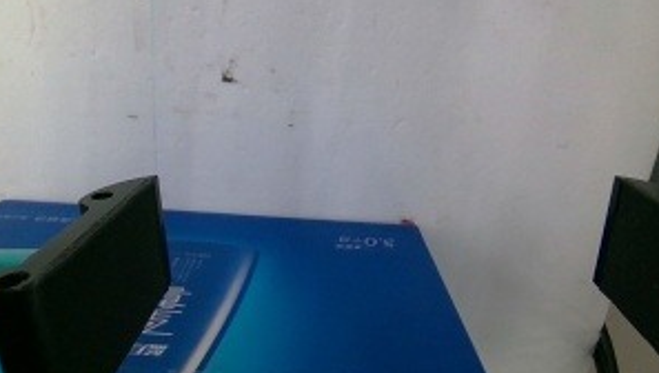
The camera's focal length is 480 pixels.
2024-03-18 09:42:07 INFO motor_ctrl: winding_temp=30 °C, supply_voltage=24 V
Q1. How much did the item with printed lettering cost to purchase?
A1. The photo does not show the purchase price of that item, so it cannot be determined.

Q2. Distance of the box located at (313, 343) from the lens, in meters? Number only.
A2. 0.182

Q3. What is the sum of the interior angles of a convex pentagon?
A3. The interior angles of a convex pentagon sum to 540 degrees.

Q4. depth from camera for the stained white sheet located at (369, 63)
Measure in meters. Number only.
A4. 0.264

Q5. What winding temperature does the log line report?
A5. The log line reports a winding temperature of 30 °C.

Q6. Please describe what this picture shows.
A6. The picture shows a blue, box-like item with light printed text lying between two black gripper fingers, in front of a whitish surface with a few small marks.

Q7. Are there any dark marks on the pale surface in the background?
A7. Yes, several small dark marks are visible on the pale surface.

